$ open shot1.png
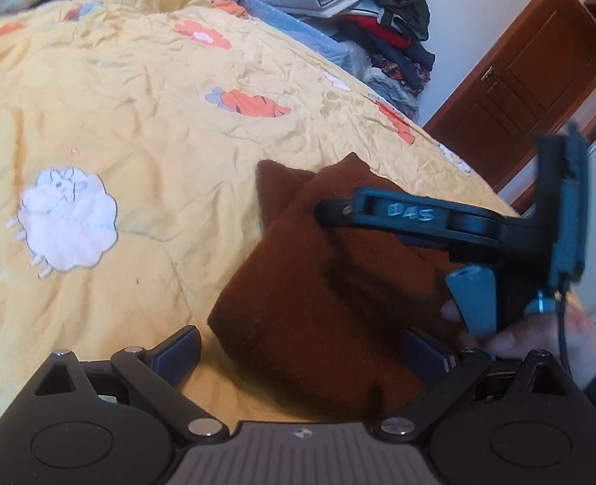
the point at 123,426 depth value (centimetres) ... 5.4
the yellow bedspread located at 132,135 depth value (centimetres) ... 20.2
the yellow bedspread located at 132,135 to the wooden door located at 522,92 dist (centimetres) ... 278.5
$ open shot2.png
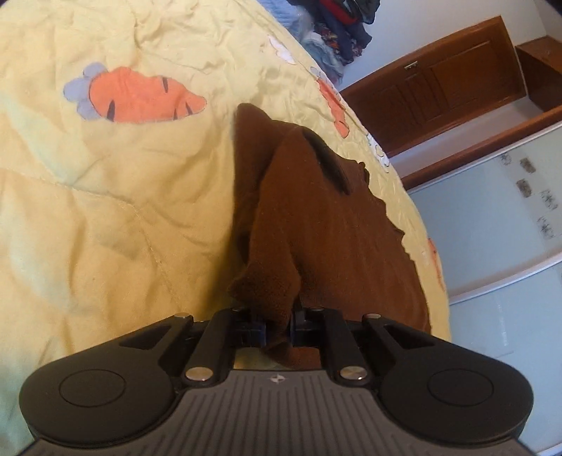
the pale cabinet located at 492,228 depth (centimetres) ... 95.8
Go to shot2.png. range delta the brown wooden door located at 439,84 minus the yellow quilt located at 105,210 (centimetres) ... 171.1
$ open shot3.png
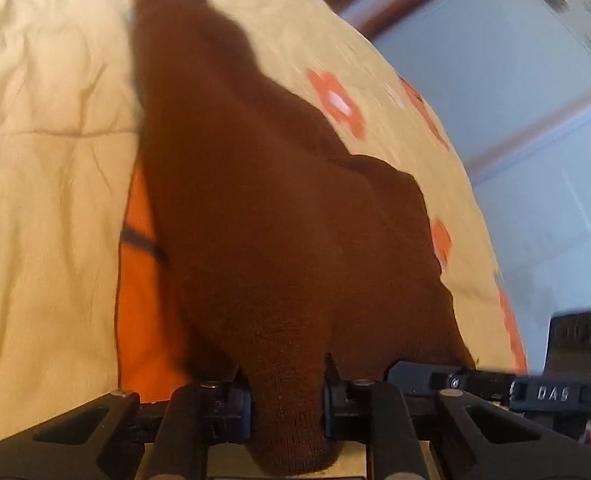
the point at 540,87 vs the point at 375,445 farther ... point at 540,87
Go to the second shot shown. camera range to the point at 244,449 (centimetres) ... 3.7
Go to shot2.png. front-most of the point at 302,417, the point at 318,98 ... point at 302,417
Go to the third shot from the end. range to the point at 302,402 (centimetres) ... 14.7
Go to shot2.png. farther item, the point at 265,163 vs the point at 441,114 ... point at 441,114
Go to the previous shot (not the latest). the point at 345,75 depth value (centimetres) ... 197.6
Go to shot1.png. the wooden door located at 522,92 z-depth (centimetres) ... 193.7
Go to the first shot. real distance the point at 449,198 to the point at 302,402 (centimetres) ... 40.8
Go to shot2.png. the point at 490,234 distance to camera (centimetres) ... 94.9
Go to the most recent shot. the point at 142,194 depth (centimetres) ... 19.1
